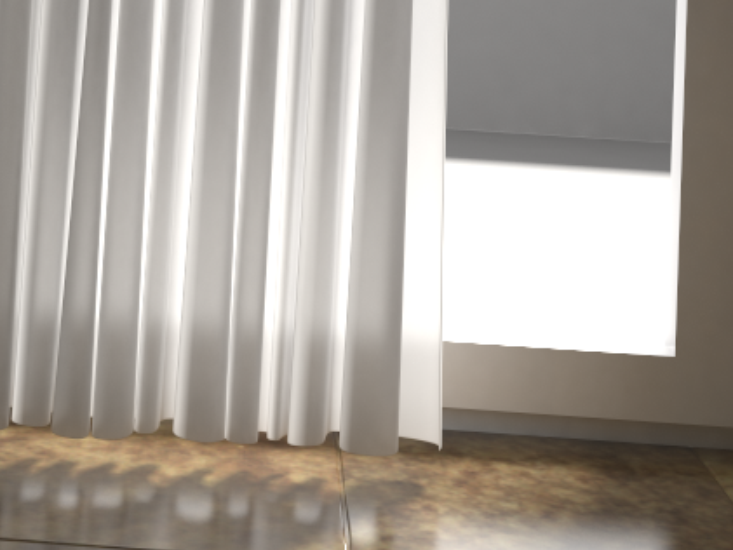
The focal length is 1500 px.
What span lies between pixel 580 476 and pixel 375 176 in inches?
13.2

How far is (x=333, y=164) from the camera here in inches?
51.8

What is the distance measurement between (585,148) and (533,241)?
122 cm

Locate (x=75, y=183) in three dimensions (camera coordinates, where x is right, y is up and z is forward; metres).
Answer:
(-0.24, 0.07, 1.30)

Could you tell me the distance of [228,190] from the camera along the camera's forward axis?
1.31m

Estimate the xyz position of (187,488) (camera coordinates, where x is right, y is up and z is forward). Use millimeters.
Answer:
(-149, -167, 1335)

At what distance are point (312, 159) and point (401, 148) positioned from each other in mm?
76

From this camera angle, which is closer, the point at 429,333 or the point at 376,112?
the point at 376,112

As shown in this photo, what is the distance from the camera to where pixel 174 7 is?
1287mm

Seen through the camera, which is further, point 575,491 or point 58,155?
point 575,491

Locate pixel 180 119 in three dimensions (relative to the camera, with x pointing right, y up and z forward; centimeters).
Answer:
(-16, 13, 134)

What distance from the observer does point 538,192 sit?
3.09 meters

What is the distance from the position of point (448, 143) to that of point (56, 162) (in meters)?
2.44

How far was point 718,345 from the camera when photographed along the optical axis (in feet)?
4.98

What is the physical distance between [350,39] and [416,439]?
0.35 m

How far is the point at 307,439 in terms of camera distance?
1.36 meters

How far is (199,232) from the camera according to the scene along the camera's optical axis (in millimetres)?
1315

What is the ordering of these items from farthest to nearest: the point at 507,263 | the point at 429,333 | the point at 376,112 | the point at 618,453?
the point at 507,263
the point at 618,453
the point at 429,333
the point at 376,112

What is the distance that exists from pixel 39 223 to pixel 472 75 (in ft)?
8.92

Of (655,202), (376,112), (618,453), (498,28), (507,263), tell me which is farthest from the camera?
(498,28)

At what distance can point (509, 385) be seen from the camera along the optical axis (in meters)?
1.52

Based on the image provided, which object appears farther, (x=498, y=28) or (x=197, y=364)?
(x=498, y=28)

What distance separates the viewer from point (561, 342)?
5.04ft
